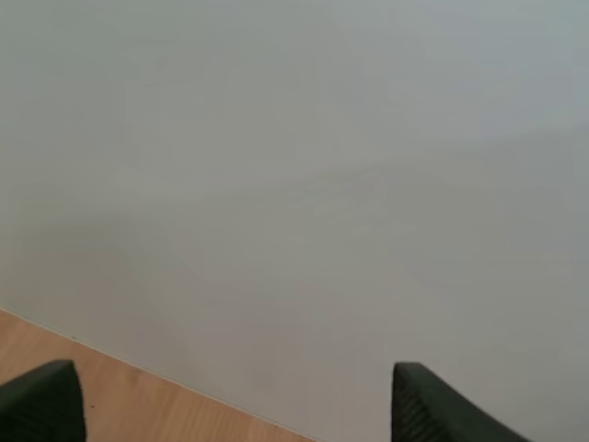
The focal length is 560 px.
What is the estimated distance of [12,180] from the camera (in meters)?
0.483

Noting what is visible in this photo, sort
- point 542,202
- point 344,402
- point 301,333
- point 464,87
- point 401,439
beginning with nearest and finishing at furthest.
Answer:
point 401,439 → point 464,87 → point 542,202 → point 301,333 → point 344,402

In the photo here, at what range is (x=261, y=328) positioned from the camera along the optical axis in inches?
20.25

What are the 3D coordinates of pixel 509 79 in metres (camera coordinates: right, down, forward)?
(0.131, -0.086, 0.341)

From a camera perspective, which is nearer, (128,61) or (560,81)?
(560,81)

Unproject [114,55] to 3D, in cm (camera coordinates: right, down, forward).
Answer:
(-12.6, -11.6, 39.3)

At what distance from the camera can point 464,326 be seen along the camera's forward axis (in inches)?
18.03

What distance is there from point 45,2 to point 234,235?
0.215 metres

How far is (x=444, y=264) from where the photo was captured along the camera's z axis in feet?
1.405

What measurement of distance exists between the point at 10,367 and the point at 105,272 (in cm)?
14.1

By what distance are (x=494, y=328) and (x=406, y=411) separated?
38.0 cm

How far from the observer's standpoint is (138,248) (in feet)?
1.617

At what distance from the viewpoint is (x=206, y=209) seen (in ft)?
1.478

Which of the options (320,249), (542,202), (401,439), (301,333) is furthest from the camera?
(301,333)

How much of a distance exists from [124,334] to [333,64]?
356mm

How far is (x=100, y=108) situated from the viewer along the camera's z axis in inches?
16.58

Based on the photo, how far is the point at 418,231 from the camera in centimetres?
41.7

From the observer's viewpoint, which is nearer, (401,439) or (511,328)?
(401,439)

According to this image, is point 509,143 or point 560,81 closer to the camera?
point 560,81

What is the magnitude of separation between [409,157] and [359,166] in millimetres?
36

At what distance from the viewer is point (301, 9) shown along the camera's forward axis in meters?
0.346

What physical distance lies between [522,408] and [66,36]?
484mm

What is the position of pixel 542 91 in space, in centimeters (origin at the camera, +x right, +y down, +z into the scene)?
(15.2, -7.9, 34.0)
